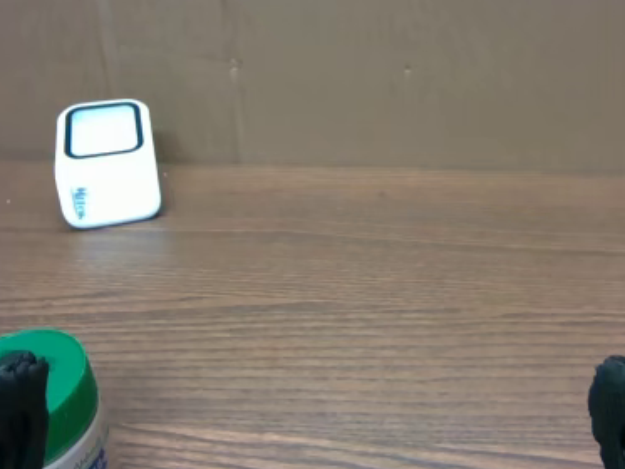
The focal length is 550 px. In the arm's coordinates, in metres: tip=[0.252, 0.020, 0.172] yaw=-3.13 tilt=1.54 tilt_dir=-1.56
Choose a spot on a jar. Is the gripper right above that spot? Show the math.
Jar: pixel (86, 463)
Where the gripper would land: below the image
Error right in the image ~ -0.109 m
Error up in the image ~ 0.086 m
Image right, in the arm's axes = (cos(yaw), sin(yaw)) = (cos(-3.13), sin(-3.13)) = (-1.000, -0.012)
Image up, in the arm's axes = (-sin(yaw), cos(yaw)) = (0.012, -1.000)
Move = error right * image right + error up * image up = -0.109 * (-1.000, -0.012) + 0.086 * (0.012, -1.000) = (0.110, -0.085) m
New position = tip + move = (0.252, 0.020) + (0.110, -0.085) = (0.362, -0.065) m
Distance to move = sqrt(0.110**2 + (-0.085)**2) = 0.139 m
Lined up (within 0.02 m)? 0.139 >= 0.02, so no
